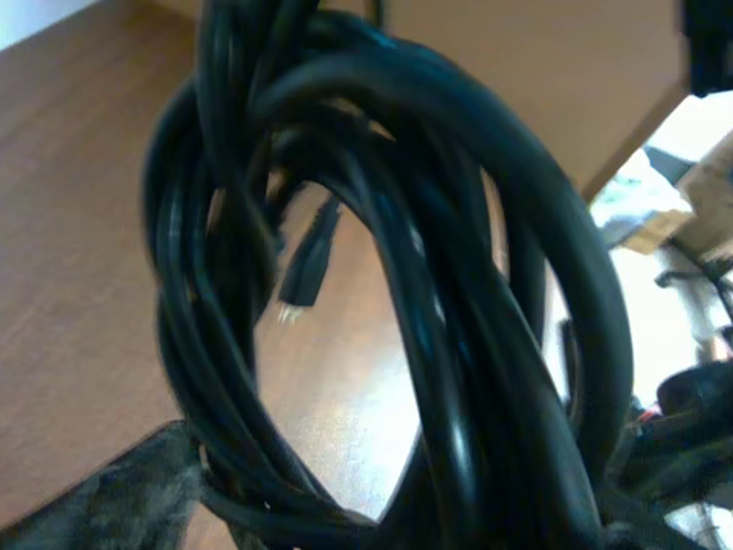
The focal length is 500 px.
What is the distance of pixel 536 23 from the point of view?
701 mm

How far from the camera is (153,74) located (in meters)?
0.651

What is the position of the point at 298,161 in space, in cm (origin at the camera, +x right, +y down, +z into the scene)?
(-1.4, -2.3, 9.9)

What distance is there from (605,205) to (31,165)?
7.175 feet

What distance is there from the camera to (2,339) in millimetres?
367

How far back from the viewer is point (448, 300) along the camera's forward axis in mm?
79

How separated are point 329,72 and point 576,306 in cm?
5.6

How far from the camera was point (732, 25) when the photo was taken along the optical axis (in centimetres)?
13.1

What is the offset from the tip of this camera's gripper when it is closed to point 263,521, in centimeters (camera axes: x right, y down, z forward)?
(-1.9, 1.6, 0.5)

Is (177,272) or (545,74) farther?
(545,74)

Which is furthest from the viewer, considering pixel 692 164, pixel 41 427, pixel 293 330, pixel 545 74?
pixel 692 164

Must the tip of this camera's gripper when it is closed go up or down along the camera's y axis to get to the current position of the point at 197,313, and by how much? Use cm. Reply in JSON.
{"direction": "up", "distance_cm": 2.5}

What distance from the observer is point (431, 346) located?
0.247ft

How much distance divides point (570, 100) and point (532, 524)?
31.72 inches

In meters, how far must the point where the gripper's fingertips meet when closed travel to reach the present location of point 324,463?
0.316

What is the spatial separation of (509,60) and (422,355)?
2.538 feet

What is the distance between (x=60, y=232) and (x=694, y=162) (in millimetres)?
2690

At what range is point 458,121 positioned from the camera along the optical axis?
7.5 cm

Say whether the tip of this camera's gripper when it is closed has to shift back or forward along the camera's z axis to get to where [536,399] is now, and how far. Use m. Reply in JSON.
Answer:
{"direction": "back", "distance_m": 0.023}

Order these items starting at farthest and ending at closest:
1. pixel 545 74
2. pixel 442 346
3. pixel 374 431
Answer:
pixel 545 74 → pixel 374 431 → pixel 442 346

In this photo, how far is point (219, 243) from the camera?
0.111m

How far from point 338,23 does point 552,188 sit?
0.163 ft

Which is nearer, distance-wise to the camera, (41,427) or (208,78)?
(208,78)

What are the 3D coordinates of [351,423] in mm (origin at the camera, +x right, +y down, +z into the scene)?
(-12, 126, 418)

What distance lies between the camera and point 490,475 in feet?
0.244

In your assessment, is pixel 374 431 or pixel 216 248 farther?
pixel 374 431

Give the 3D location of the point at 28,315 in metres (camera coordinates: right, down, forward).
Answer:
(-0.268, 0.032, 0.386)
